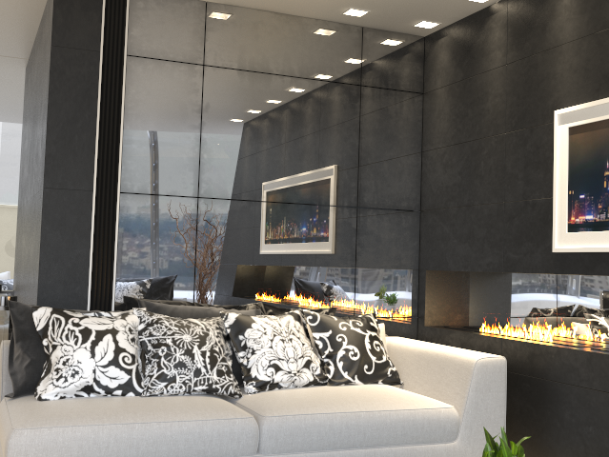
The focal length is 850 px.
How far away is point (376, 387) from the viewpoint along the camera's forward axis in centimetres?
501

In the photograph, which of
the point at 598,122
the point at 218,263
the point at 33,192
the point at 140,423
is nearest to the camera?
the point at 140,423

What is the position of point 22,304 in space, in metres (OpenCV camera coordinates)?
(-1.56, 0.42, 4.83)

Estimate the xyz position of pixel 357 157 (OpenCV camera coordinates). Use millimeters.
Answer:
(381, -506, 5998)

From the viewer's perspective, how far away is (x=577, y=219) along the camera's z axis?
4.51 m

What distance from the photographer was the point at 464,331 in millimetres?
5577

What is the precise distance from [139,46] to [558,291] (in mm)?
3081

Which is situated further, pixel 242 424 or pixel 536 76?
pixel 536 76

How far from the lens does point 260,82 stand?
5751 millimetres

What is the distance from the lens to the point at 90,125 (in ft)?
17.5

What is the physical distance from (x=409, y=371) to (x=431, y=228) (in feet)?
3.80

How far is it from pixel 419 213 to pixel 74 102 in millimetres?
2509

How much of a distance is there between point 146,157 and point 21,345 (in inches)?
56.4

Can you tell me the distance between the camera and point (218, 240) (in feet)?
18.4

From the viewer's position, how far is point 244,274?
5.67m

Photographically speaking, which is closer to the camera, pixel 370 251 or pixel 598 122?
pixel 598 122

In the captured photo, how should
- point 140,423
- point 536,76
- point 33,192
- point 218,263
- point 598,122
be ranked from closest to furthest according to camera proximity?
point 140,423 → point 598,122 → point 536,76 → point 218,263 → point 33,192

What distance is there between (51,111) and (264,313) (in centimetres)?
186

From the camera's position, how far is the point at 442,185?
5.89 meters

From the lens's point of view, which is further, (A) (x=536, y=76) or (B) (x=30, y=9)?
(B) (x=30, y=9)

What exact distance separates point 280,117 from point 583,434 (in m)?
2.84

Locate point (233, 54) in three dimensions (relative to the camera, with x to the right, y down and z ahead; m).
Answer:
(-0.47, -1.17, 5.69)

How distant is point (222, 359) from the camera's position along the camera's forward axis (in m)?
4.75
